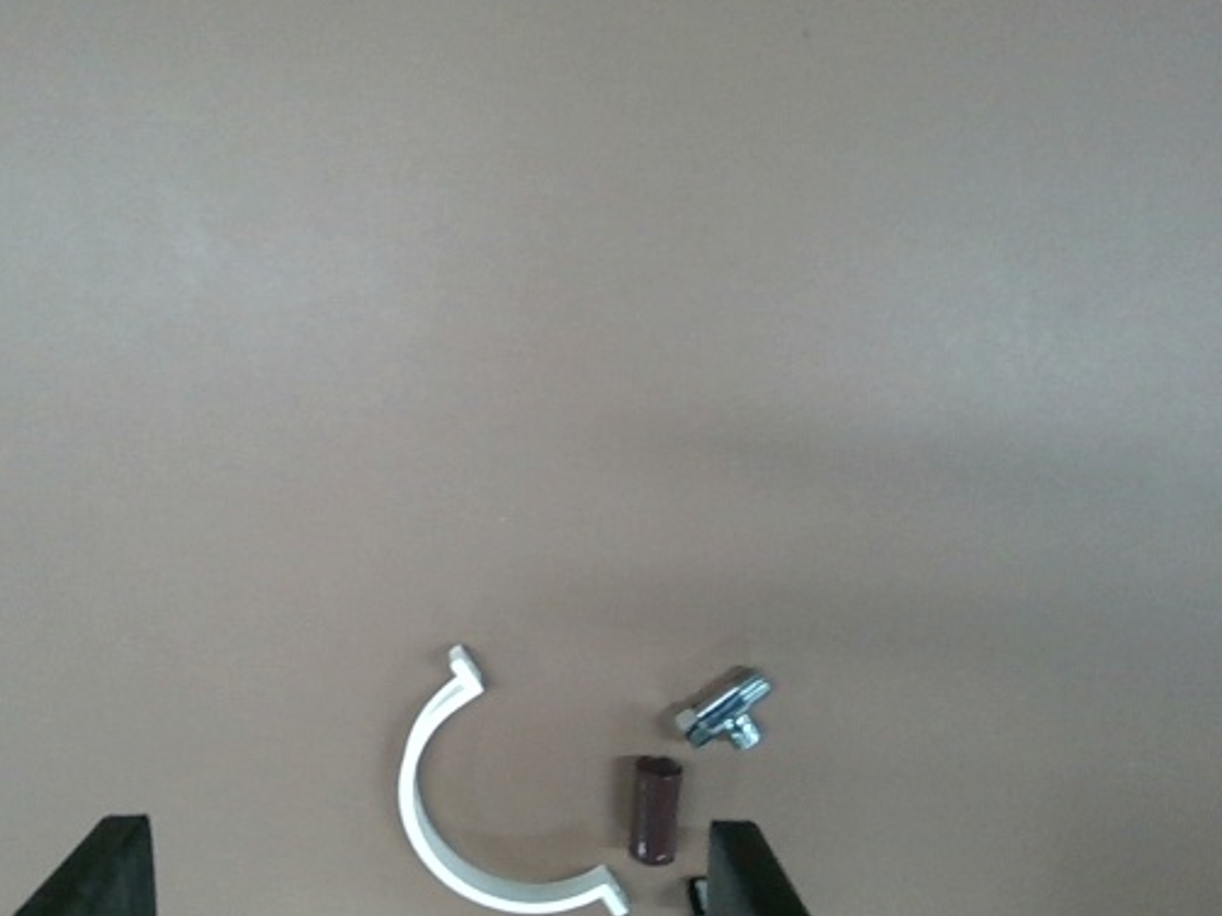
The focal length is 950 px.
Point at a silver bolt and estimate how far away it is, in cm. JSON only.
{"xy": [725, 708], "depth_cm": 57.0}
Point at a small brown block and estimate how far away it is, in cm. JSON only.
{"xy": [649, 807], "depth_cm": 57.6}
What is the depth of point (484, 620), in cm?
58.1
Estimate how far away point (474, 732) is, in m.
0.59
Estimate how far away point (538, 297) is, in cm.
54.6
